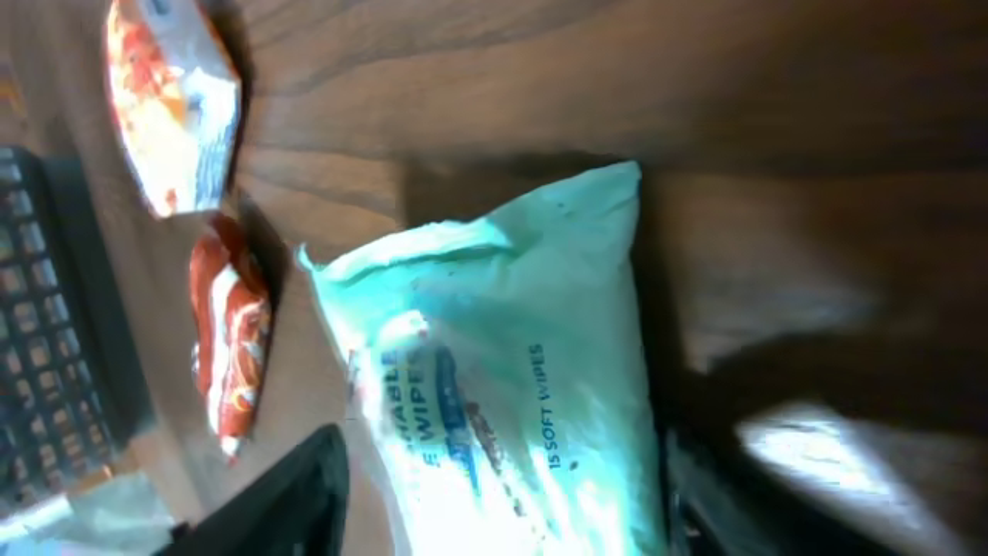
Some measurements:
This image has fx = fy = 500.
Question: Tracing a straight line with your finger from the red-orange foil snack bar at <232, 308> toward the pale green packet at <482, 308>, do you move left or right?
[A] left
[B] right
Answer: B

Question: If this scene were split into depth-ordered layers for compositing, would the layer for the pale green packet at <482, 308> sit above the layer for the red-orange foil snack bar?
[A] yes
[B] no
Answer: A

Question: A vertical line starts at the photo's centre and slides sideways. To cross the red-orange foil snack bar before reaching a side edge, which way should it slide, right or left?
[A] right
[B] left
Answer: B

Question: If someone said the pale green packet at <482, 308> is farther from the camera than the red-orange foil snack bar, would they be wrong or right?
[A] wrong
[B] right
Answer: A

